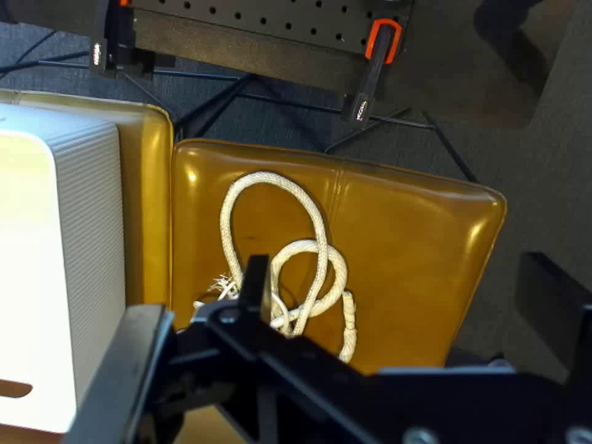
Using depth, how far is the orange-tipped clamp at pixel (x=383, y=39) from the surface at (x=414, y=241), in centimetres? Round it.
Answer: 27 centimetres
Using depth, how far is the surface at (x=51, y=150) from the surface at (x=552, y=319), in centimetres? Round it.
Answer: 48 centimetres
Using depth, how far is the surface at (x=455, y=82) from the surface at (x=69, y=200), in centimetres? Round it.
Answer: 45 centimetres
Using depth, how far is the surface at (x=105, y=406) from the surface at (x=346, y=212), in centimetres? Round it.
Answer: 55 centimetres
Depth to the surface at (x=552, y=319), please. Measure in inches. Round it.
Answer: 5 inches
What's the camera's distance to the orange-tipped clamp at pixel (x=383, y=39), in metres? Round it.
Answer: 0.48 metres
